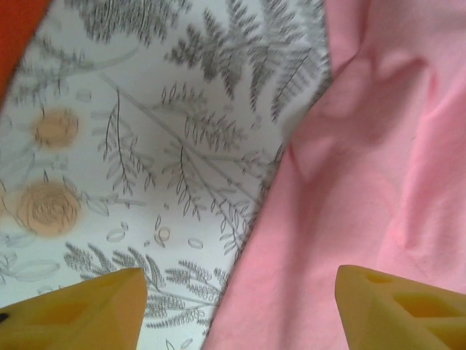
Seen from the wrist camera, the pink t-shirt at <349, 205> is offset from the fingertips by 0.05 meters right.
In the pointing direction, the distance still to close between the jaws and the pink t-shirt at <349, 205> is 0.04 meters.
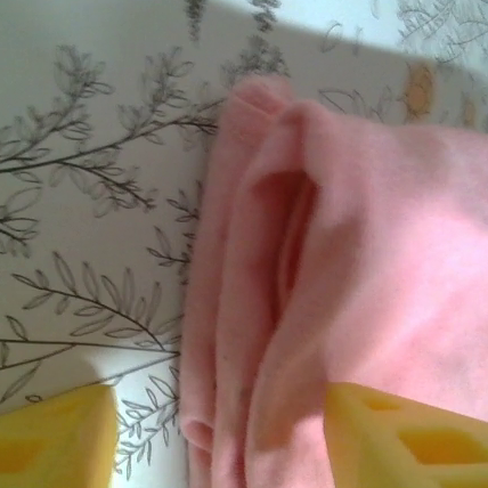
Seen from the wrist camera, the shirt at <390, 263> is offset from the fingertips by 0.03 meters right.
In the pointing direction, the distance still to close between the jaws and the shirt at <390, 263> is 0.01 meters.
